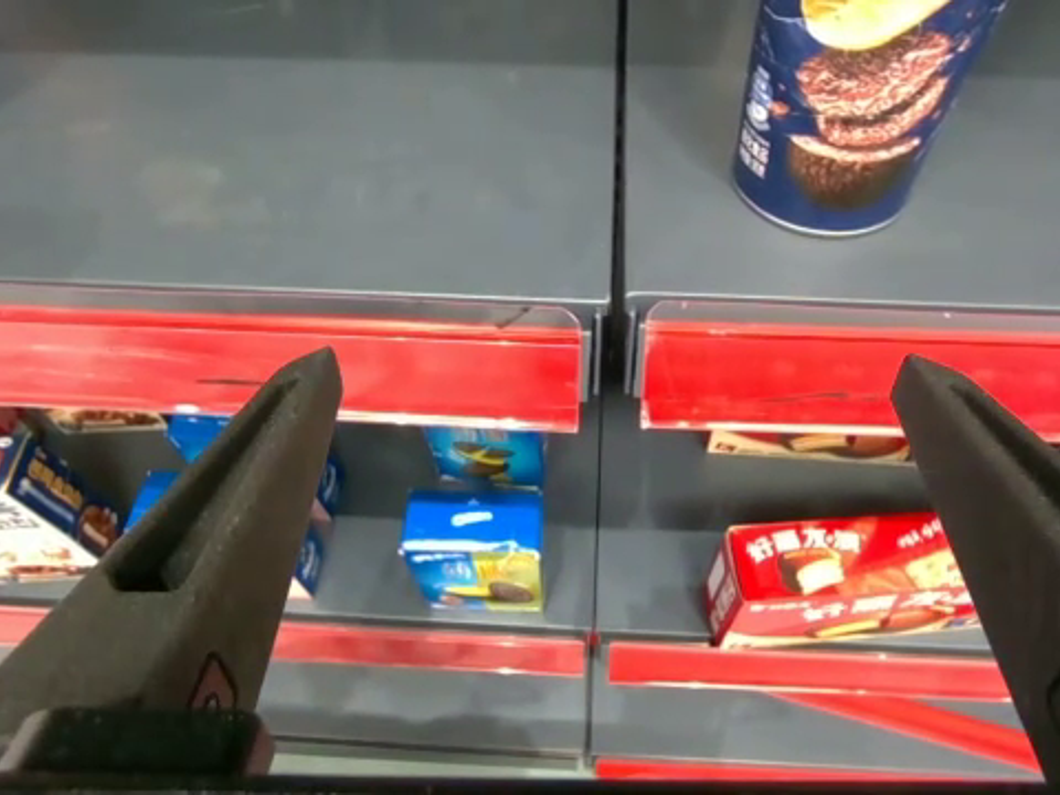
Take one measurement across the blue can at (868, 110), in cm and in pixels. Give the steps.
Physical size ≈ 6.3 cm
Edge pixels: (744, 93), (939, 121)
Apparent size = √((939 − 744)² + (121 − 93)²) = 197 px
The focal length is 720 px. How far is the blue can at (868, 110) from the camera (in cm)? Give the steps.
Depth = focal length × physical size / apparent size = 720 × 6.3 / 197 = 23.0 cm
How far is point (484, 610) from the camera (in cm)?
59.4
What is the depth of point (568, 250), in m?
0.266
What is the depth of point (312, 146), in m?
0.299
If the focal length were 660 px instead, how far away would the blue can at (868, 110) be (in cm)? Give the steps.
Depth = focal length × physical size / apparent size = 660 × 6.3 / 197 = 21.1 cm
